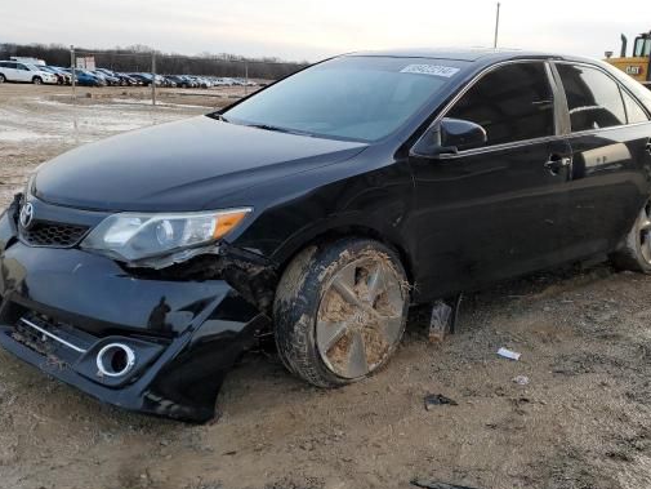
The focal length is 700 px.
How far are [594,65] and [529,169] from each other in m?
1.28

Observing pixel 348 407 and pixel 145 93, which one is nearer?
pixel 348 407

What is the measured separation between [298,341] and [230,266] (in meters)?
0.48

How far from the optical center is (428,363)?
12.1 feet

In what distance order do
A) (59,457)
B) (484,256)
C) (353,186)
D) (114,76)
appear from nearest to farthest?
(59,457) → (353,186) → (484,256) → (114,76)

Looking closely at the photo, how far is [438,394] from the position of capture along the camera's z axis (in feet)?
11.0

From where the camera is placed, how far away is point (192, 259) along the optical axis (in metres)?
2.80

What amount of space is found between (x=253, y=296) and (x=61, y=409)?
990 mm

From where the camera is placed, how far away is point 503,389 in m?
3.43

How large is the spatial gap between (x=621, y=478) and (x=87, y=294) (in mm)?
2222

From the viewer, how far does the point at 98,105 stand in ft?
86.4

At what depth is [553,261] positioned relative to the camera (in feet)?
14.3

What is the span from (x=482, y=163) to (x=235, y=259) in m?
1.59

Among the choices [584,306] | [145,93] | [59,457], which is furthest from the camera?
[145,93]

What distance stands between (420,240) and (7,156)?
8.81m

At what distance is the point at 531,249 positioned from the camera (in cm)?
416

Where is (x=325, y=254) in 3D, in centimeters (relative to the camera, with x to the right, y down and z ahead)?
(0, 5, 315)

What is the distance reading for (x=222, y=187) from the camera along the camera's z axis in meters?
2.94

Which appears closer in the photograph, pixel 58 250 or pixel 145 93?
pixel 58 250

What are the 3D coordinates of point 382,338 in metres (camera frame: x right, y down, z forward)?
(0.28, 0.47, 3.45)

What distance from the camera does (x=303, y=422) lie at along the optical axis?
120 inches

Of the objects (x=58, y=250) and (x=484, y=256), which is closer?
(x=58, y=250)

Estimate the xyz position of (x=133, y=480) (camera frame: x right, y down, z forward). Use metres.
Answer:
(-0.71, 0.88, 2.61)
